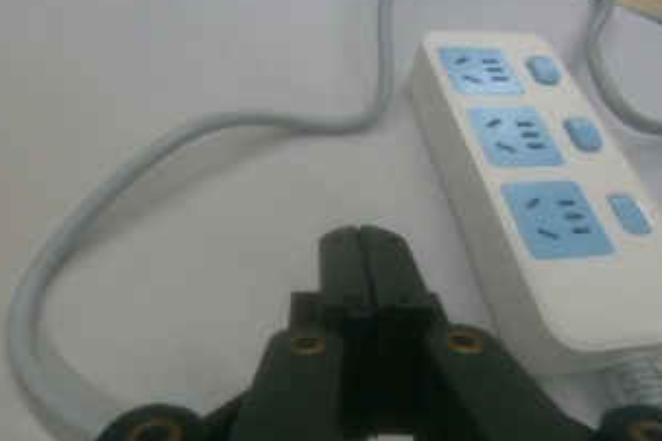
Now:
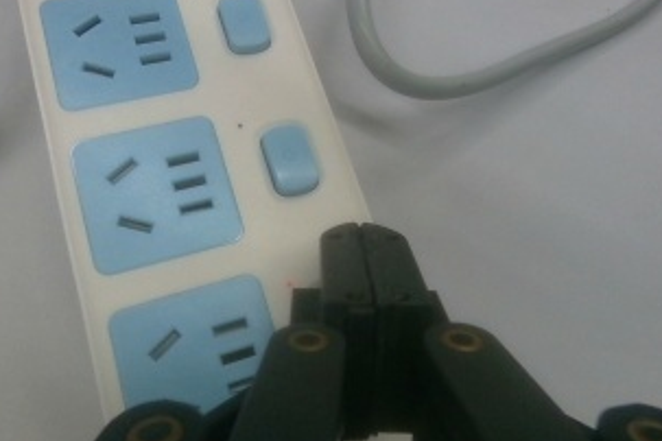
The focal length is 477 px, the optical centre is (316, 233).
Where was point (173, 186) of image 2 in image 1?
[522, 135]
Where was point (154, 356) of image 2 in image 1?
[528, 208]
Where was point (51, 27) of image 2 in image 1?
[444, 58]
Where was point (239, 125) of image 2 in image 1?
[551, 114]
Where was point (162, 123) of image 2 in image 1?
[510, 106]
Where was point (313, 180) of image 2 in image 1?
[598, 144]
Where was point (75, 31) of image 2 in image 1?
[456, 61]
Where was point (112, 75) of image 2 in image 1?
[479, 82]
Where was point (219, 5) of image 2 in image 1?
[527, 60]
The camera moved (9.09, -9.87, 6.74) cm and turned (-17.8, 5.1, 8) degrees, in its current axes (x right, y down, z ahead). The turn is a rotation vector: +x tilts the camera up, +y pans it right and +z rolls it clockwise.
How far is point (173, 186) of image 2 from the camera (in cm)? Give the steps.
Match in image 1: (522, 135)
Lens distortion: small
Without the rotation = (522, 135) rotated by (17.8, -5.1, -8) degrees = (469, -58)
Disparity in x = 469 - 173 = 296 px
Pixels from centre = 469 - 316 = 153 px
Depth = (focal length * move right - pixels from centre * move ahead) / disparity = (477 * 9.09 - 153 * 6.74) / 296 = (4335.93 - 1031.22) / 296 = 3304.71 / 296 = 11.2 cm
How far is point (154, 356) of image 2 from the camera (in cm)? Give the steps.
Match in image 1: (528, 208)
Lens distortion: small
Without the rotation = (528, 208) rotated by (17.8, -5.1, -8) degrees = (476, 27)
Disparity in y = 27 - 356 = -329 px
Pixels from centre = 27 - 233 = -206 px
Depth = (focal length * move down - pixels from centre * move ahead) / disparity = (477 * (-9.87) - (-206) * 6.74) / (-329) = (-4707.99 - (-1388.44)) / (-329) = -3319.55 / (-329) = 10.1 cm
